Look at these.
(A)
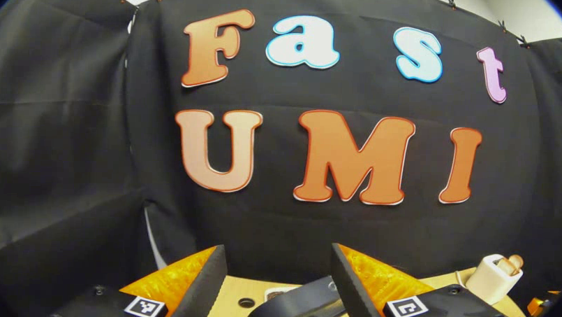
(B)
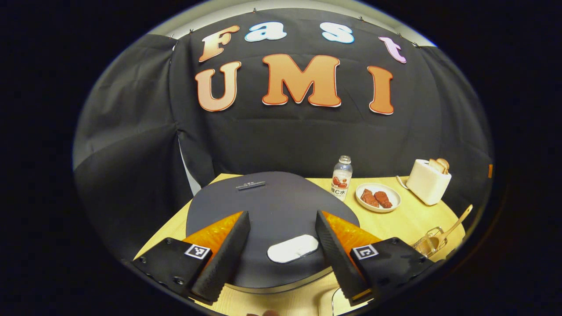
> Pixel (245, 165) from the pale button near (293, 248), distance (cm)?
69.0 centimetres.
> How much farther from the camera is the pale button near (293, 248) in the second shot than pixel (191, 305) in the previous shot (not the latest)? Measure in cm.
3.3 centimetres.
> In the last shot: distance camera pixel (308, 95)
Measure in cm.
54.3 centimetres.
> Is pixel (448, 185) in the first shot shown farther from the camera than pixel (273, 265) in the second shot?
Yep.
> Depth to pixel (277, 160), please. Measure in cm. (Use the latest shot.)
70.8 centimetres.
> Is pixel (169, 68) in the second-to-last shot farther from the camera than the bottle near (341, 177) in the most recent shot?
Yep.
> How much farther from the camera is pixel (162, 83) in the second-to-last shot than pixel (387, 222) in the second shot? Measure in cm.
42.5 centimetres.
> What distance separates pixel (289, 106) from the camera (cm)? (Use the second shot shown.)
58.1 centimetres.
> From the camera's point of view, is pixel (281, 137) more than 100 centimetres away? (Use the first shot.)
Nope.
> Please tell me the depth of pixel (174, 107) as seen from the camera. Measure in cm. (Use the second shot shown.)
66.3 centimetres.
